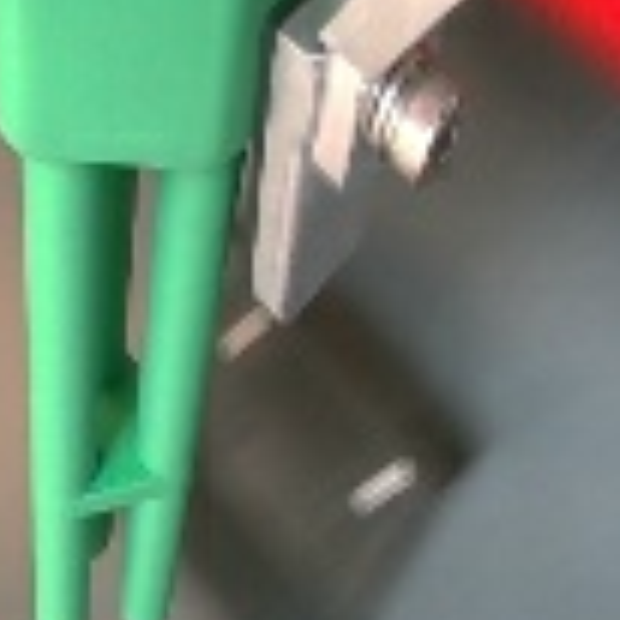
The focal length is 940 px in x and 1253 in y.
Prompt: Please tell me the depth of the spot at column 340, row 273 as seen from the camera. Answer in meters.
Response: 0.407 meters

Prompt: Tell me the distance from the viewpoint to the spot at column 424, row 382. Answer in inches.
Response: 15.6 inches

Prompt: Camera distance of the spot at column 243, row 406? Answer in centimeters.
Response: 41.2 centimeters

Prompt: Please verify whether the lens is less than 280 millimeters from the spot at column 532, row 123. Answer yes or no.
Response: No

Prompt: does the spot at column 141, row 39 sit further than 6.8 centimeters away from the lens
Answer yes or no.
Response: Yes

